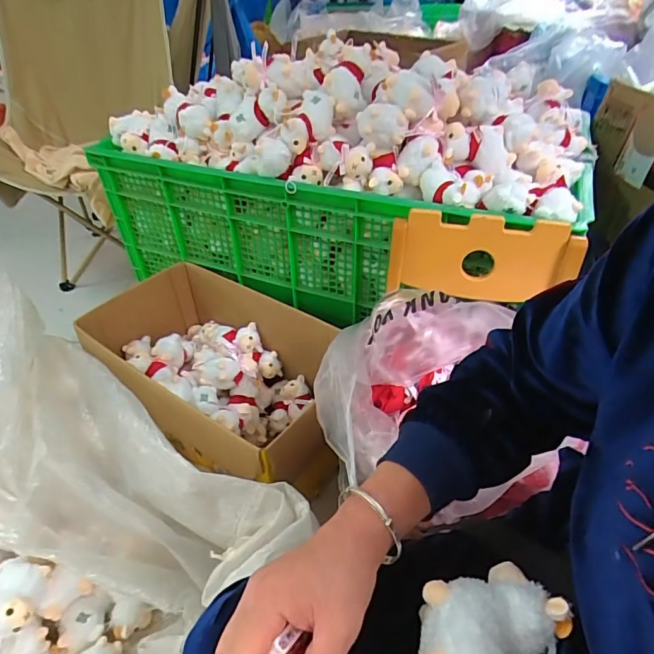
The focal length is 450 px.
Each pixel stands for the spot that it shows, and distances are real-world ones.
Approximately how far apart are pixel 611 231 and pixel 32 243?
1.98 metres

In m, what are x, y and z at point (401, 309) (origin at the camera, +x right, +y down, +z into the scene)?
(0.122, -0.029, 0.735)

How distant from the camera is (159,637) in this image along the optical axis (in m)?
0.61

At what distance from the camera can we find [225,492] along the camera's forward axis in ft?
2.04

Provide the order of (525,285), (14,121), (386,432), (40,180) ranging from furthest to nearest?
(14,121) → (40,180) → (525,285) → (386,432)

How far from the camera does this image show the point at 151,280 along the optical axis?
1007 millimetres

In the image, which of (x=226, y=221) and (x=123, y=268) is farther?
(x=123, y=268)

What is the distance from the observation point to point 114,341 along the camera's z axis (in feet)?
3.31

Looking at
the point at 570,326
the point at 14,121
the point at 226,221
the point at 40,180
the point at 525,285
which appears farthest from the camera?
the point at 14,121

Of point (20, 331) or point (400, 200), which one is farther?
point (20, 331)

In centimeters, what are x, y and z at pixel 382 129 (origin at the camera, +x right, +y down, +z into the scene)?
(9.4, -33.3, 76.2)

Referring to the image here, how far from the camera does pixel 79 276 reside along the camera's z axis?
4.736ft

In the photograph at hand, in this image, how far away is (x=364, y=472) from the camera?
0.70m

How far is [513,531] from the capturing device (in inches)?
16.44

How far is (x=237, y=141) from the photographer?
879mm

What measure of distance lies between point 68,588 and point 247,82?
0.92 metres

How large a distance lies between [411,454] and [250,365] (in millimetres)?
635

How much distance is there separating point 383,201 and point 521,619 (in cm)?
61.4

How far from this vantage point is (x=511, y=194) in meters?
0.70

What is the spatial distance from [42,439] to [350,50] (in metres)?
0.85

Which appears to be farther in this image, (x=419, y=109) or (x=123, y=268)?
(x=123, y=268)

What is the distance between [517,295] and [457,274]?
0.10 metres

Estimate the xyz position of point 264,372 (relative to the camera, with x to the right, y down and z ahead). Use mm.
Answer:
(-140, 101, 1012)
